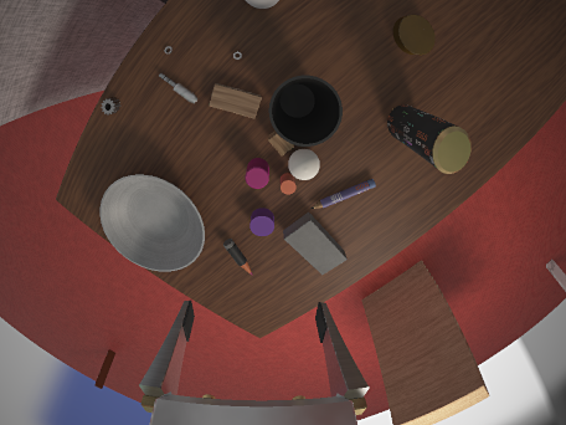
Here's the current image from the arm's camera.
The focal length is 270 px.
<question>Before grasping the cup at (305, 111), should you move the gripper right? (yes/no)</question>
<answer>yes</answer>
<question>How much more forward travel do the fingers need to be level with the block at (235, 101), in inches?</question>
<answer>9.4</answer>
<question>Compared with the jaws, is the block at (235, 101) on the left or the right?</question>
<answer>left</answer>
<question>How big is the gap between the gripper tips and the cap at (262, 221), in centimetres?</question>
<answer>25.4</answer>
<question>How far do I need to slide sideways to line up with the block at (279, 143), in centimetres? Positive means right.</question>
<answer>+3.0</answer>
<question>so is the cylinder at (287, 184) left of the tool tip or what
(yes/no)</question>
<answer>no</answer>
